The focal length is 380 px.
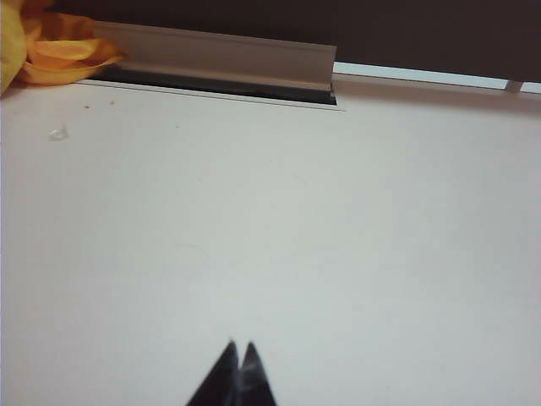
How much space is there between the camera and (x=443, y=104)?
583 millimetres

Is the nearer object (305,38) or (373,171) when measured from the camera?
(373,171)

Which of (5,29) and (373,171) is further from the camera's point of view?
(5,29)

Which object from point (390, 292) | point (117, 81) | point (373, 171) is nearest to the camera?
point (390, 292)

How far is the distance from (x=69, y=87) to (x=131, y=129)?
156 mm

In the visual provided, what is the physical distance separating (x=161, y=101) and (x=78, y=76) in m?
0.131

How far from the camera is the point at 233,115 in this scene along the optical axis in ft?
1.597

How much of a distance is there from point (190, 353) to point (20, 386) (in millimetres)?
87

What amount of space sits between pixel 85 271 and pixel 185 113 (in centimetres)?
26.8

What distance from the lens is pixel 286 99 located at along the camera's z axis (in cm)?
54.7

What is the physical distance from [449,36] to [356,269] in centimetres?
48.7

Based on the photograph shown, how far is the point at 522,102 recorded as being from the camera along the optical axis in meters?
0.623

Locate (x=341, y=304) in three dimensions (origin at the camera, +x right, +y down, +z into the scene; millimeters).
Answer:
(43, 68, 260)

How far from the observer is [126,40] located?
58.4 cm

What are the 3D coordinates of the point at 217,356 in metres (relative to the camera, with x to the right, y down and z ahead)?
(-0.035, 0.088, 0.222)

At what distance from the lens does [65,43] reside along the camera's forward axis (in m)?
0.522

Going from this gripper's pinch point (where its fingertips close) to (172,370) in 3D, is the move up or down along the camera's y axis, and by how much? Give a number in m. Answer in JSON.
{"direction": "down", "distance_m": 0.054}

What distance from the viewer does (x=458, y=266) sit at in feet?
0.987

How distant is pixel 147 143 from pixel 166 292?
0.209m

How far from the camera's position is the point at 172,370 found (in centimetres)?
21.3

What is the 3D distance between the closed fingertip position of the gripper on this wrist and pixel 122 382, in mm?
145

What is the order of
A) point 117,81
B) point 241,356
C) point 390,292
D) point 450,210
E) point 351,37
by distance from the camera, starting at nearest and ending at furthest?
point 241,356
point 390,292
point 450,210
point 117,81
point 351,37

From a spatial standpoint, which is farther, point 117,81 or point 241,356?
point 117,81

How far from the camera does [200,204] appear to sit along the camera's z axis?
33.4cm

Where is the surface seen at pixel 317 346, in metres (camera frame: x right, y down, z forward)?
(0.024, 0.086, 0.233)

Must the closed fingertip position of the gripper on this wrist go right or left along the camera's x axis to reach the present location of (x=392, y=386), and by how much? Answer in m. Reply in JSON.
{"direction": "right", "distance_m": 0.074}

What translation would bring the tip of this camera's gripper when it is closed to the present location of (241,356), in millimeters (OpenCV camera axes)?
(-12, 51, 129)
